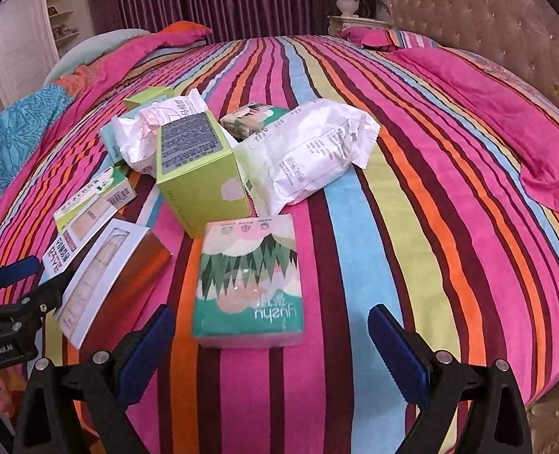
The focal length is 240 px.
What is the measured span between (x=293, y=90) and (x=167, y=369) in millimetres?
349

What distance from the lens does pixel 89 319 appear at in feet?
0.281

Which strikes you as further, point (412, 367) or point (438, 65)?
point (438, 65)

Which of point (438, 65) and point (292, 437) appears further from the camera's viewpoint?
point (438, 65)

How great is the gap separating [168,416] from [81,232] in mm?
129

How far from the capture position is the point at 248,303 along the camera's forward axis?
9.6 cm

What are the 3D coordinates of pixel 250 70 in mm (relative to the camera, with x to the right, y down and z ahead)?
(-57, -316, 409)

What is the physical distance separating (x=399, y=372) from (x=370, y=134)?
6.04 inches

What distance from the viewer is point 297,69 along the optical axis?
0.390m

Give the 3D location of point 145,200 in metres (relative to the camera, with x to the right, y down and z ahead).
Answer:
(-0.112, -0.024, 0.180)

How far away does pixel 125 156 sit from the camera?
16.5 cm

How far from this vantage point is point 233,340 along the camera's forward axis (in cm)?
9.4

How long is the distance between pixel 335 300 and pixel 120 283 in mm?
113

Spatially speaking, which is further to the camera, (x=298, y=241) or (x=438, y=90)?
(x=438, y=90)

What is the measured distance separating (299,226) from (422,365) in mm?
107

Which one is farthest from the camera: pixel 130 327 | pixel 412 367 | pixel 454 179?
pixel 454 179

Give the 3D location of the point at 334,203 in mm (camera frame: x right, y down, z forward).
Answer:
(37, -16, 160)

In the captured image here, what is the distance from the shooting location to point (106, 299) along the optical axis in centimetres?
9.5

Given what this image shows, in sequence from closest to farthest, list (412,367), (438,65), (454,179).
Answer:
(412,367), (454,179), (438,65)

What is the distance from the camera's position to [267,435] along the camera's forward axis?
0.078 meters

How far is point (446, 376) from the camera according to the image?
50mm

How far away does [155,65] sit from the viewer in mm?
628

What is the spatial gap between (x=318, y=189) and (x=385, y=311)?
8.9cm
